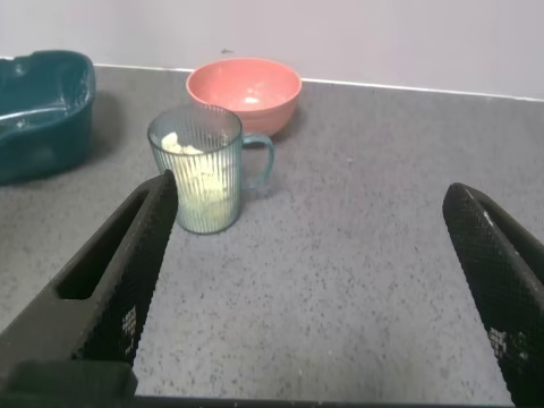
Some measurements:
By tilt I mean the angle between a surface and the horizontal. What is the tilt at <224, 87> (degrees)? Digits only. 62
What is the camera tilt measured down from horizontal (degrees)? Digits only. 44
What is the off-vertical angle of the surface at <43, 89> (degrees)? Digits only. 13
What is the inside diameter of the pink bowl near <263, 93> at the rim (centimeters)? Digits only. 13.5
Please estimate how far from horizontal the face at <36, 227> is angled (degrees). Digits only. 0
